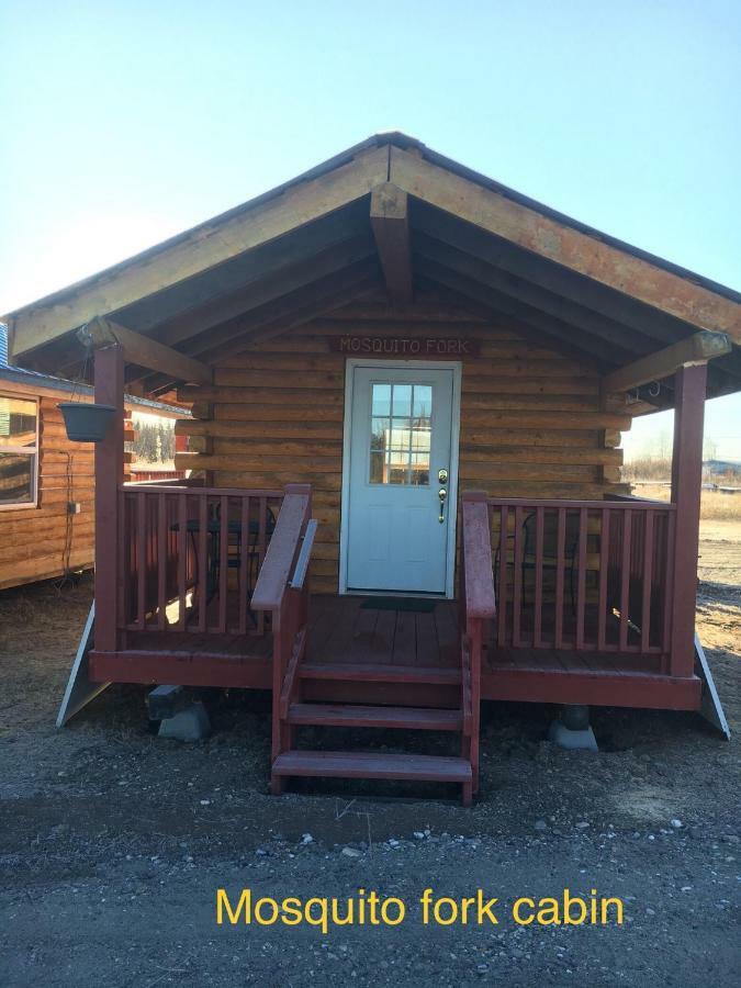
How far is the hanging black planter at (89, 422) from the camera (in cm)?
429.3
